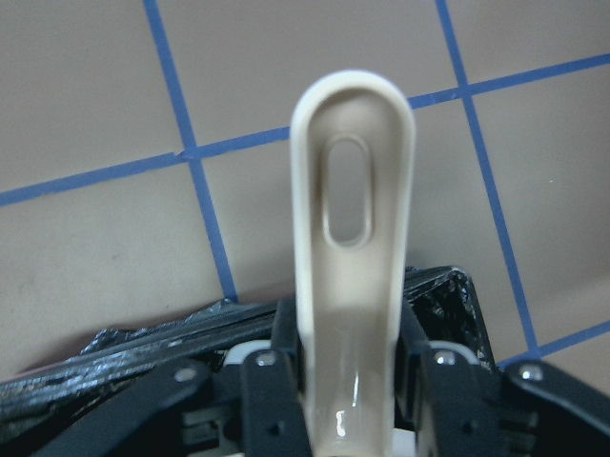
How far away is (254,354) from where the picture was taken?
0.366 feet

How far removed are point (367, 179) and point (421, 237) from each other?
0.252 m

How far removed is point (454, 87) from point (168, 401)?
381 mm

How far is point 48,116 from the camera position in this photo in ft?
1.101

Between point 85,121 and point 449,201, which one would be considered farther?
point 449,201

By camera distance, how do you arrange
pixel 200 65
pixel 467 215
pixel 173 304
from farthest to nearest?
pixel 467 215
pixel 200 65
pixel 173 304

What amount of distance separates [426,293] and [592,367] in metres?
0.209

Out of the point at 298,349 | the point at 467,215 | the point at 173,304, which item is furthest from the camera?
the point at 467,215

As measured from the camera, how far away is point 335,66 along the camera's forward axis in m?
0.382

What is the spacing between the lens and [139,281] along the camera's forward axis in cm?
33.5

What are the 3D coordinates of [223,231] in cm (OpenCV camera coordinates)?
(-6.8, 0.4, 34.9)

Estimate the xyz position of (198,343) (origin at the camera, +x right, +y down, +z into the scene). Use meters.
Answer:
(-0.069, 0.073, 0.275)

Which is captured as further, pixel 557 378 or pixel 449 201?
pixel 449 201

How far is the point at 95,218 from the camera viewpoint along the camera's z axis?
33.5cm

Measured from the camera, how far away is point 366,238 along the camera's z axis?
142 millimetres

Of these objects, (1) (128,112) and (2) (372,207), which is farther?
(1) (128,112)

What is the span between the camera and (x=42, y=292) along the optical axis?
32.4 cm

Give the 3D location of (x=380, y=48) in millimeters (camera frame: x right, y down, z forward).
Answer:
(63, -158, 389)

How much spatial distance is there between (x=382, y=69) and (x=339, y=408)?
312mm

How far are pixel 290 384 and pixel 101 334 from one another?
276 millimetres

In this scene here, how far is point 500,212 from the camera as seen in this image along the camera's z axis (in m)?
0.390

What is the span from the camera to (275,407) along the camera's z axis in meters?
0.090

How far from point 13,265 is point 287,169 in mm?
217
